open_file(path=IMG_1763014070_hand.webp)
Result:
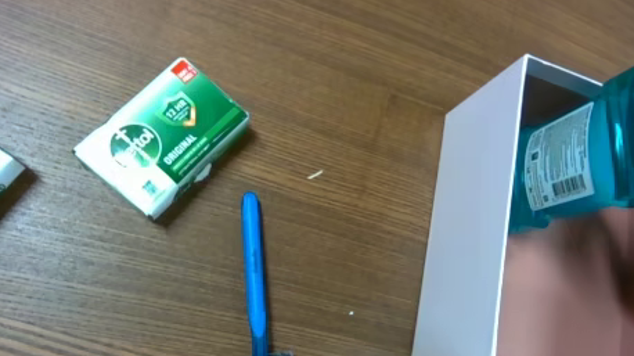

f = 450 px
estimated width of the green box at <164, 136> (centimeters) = 5.9
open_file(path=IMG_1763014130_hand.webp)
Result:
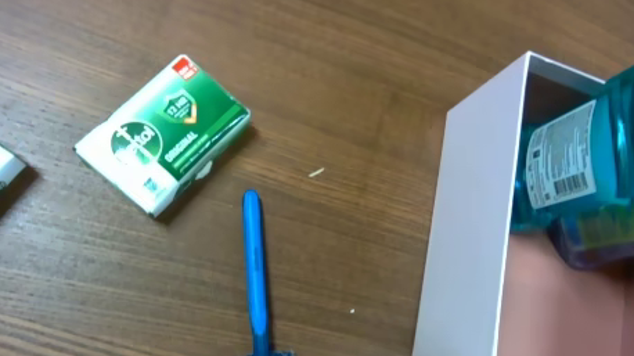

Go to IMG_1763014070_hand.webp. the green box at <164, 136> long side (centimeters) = 8.5
